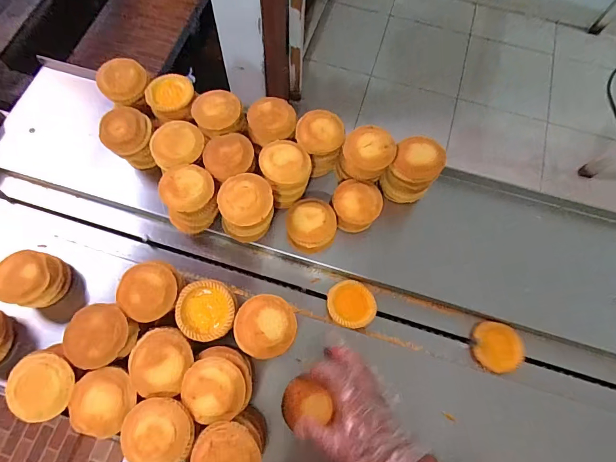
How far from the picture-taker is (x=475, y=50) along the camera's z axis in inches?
66.47

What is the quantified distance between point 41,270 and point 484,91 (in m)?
1.857

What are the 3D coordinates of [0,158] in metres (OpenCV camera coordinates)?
(-0.516, -0.122, 0.600)

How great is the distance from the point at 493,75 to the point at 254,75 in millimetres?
1086

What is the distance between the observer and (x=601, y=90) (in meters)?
1.665

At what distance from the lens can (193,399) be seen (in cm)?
40.8

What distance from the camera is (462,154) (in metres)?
1.592

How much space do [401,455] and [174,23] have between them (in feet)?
9.046

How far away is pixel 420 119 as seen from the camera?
1.639 metres

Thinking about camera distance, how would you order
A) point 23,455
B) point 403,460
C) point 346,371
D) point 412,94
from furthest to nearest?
point 412,94 > point 23,455 > point 346,371 > point 403,460

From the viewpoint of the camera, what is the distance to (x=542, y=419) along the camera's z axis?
20.30 inches

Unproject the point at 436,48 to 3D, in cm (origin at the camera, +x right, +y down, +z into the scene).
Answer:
(58.3, -83.3, 172.1)

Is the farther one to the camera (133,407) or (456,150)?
(456,150)

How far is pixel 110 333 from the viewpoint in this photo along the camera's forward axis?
16.62 inches

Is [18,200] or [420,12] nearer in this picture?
[18,200]

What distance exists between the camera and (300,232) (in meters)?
0.516

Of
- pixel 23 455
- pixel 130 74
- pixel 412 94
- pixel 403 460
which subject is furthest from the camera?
pixel 412 94

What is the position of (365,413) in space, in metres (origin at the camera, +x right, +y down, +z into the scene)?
(0.062, 0.199, 0.410)

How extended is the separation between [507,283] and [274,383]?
495 millimetres

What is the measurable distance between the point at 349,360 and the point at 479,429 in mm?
221

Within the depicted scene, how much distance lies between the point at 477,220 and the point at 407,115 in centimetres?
104.0

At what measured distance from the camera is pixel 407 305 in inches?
22.27

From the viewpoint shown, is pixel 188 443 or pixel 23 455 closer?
pixel 188 443
